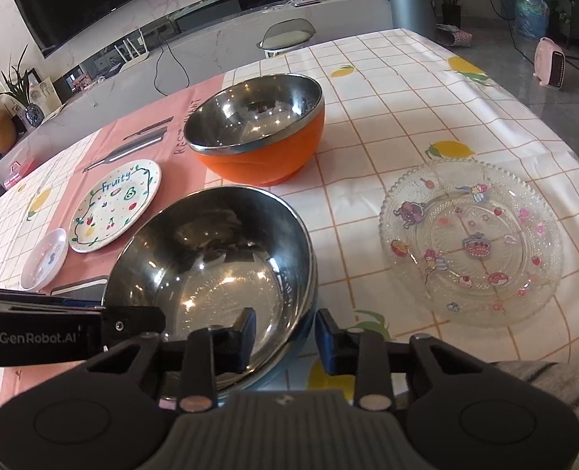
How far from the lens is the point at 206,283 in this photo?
18.7 centimetres

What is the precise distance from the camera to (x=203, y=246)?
189mm

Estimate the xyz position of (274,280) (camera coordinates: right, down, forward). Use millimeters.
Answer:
(-9, 26, 176)

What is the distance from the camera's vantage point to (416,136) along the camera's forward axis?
0.28 m

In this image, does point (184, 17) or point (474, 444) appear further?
point (184, 17)

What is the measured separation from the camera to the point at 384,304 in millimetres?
188

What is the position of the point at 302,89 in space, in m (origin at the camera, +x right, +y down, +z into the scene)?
(0.012, -0.134, 0.259)

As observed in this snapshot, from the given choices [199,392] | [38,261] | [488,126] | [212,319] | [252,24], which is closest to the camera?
[199,392]

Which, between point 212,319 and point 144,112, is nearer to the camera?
point 212,319

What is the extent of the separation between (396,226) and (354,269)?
4.7cm

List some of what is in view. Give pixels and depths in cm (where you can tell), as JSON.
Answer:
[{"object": "white checked cloth", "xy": [413, 103], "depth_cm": 31.6}, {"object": "grey bin", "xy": [411, 3], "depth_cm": 108.8}, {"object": "small white saucer", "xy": [45, 258], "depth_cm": 30.7}, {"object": "clear glass plate", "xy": [471, 241]}]

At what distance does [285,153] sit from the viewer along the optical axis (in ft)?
0.76

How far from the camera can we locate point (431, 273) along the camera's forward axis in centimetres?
19.0

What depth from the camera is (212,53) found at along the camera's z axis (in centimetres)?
141.2

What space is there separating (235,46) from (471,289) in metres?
1.66

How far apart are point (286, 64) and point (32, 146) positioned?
7.005 ft

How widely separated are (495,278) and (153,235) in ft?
0.75

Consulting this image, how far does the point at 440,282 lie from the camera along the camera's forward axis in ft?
0.61
